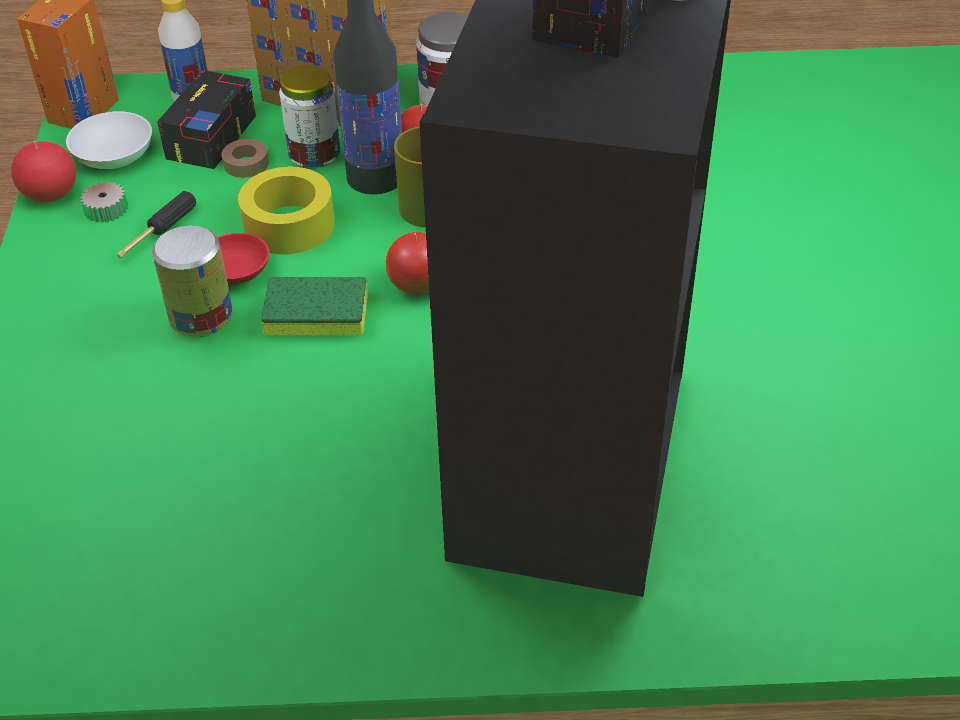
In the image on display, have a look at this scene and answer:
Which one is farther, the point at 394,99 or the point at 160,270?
the point at 394,99

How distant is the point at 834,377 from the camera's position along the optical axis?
1.464 meters

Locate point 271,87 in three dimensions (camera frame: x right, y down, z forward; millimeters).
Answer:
(-287, -375, 1834)

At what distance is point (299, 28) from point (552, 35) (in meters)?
0.814

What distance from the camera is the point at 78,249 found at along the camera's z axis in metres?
1.640

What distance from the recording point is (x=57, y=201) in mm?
1708

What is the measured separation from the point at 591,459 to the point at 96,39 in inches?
40.22

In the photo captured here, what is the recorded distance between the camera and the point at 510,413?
112.6cm

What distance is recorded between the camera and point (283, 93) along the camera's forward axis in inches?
66.21

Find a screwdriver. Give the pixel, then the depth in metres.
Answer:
[164, 218], 1.645 metres

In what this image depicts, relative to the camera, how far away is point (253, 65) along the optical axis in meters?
3.609

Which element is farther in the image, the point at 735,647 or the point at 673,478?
the point at 673,478

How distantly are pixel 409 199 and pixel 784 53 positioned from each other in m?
0.649

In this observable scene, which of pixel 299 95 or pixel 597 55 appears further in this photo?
pixel 299 95

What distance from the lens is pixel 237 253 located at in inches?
63.81

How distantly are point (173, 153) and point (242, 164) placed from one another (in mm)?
102

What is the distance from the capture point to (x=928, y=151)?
1.753 meters

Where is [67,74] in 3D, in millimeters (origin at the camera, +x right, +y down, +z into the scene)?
(-542, -375, 1750)
